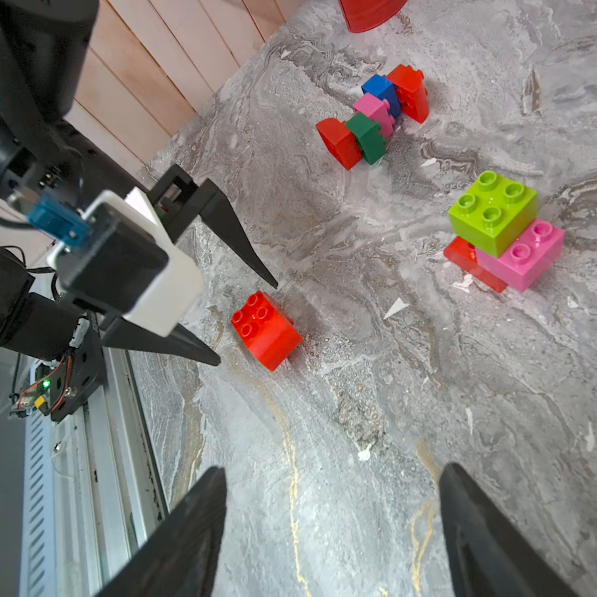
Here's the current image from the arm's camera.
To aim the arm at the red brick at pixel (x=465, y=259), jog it 8cm to the right and 1cm up.
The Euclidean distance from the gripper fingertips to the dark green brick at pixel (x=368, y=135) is 28cm.
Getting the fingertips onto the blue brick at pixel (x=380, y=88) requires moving 4cm to the right, 11cm up and 31cm forward.
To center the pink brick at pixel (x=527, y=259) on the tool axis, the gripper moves 10cm to the right and 3cm up.
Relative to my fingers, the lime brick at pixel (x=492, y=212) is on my right.
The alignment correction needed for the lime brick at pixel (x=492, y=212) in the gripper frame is 8cm to the right and 5cm up.
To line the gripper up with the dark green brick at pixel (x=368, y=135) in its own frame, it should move 3cm to the right and 7cm up.
